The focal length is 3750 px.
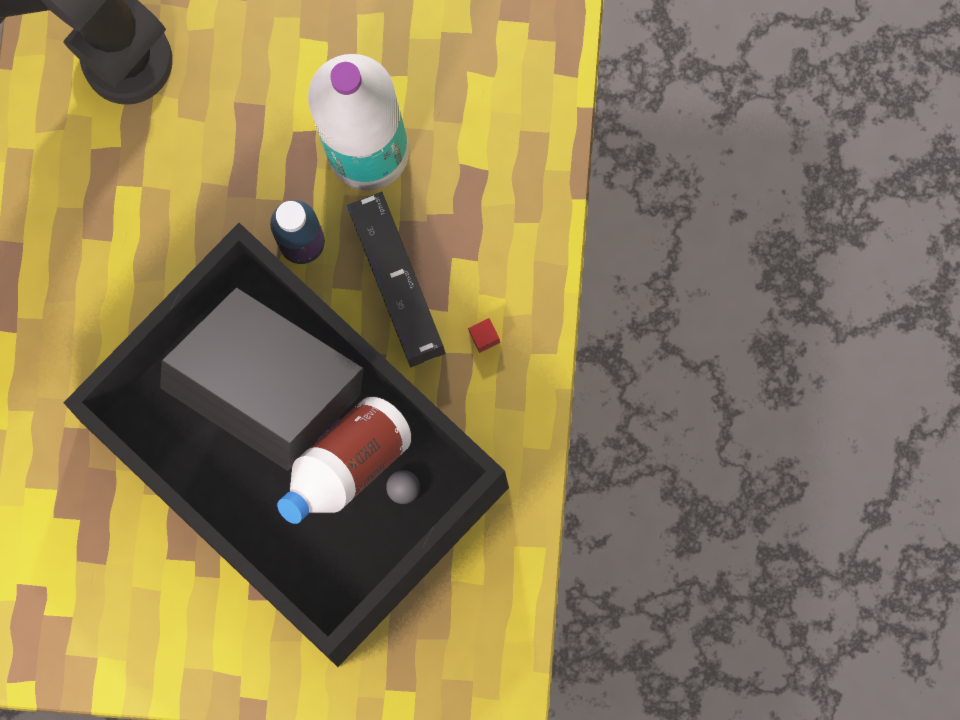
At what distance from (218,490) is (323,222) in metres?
0.308

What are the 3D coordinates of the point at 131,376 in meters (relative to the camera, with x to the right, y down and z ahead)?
(-0.366, 0.017, 3.946)

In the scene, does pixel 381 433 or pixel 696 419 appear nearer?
pixel 381 433

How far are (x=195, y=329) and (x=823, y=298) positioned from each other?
1.167 metres

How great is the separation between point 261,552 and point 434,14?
2.002 ft

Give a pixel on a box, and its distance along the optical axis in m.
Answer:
[261, 378], 3.809 m

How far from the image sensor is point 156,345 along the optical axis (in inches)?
154.86

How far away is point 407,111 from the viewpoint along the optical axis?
4023 mm

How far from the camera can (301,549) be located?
3939 millimetres

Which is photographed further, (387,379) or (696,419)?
(696,419)

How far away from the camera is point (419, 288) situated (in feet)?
12.930

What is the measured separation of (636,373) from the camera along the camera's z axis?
4744 millimetres

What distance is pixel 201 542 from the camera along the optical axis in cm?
394.8

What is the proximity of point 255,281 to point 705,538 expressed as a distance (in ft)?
3.058

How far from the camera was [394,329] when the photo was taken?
398.0 centimetres

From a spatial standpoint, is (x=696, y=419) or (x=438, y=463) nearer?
(x=438, y=463)

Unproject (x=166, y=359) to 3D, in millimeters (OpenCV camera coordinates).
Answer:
(-318, -1, 3812)

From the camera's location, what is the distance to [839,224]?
187.70 inches
